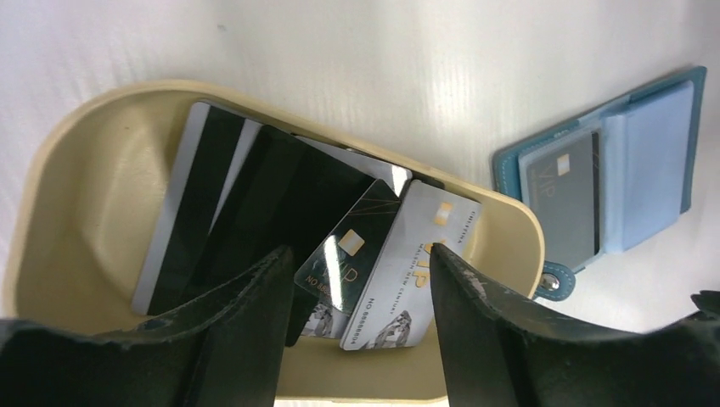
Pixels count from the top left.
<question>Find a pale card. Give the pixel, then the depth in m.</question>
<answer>407,270, 0.18 metres</answer>
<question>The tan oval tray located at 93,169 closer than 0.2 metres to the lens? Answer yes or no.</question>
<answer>yes</answer>
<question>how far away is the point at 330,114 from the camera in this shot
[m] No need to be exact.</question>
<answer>The point at 330,114 sits about 0.15 metres away.</answer>
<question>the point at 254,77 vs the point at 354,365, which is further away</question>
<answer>The point at 354,365 is further.</answer>
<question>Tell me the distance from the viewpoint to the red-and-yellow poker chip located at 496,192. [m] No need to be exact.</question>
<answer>I can't see the red-and-yellow poker chip here.</answer>
